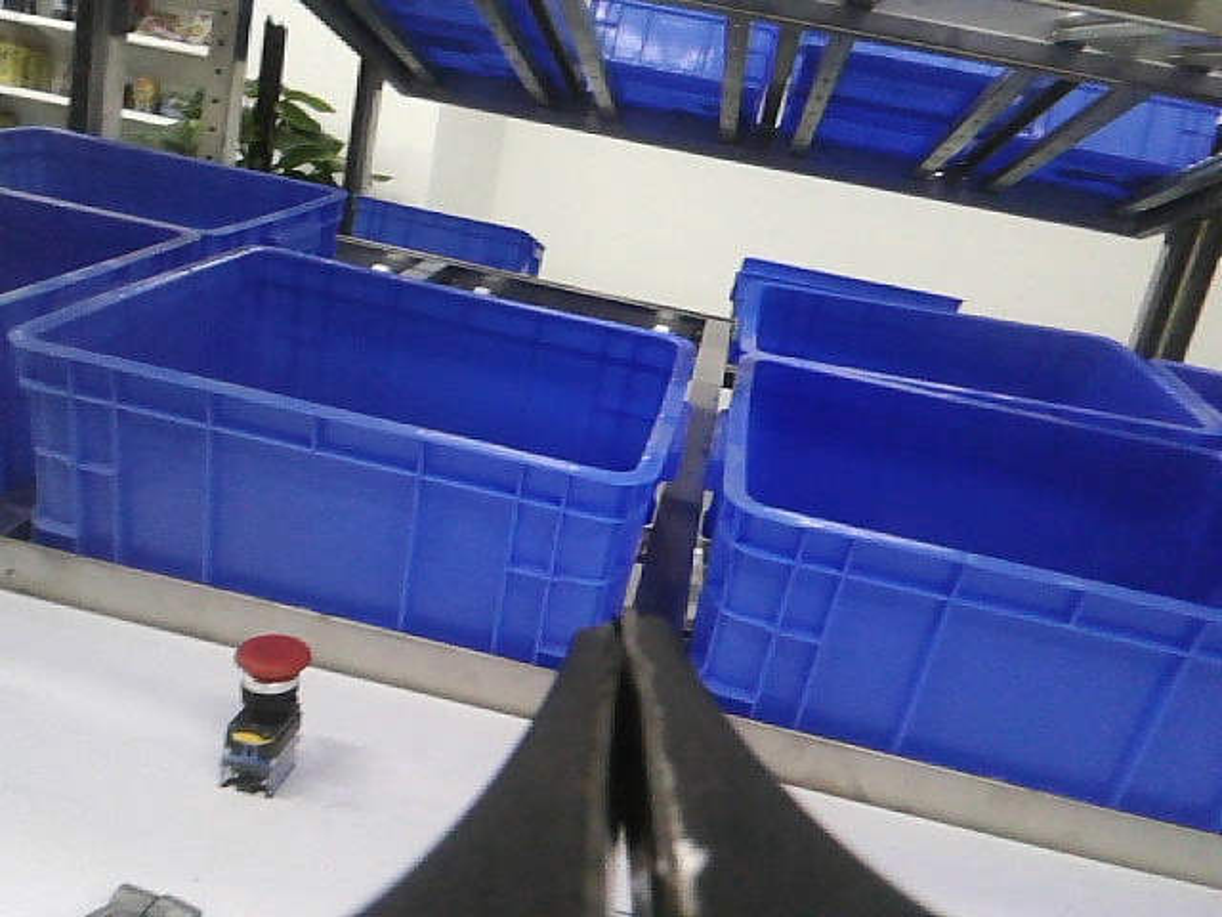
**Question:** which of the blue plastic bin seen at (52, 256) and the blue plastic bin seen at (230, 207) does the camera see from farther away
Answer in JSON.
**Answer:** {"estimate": "blue plastic bin seen at (230, 207)"}

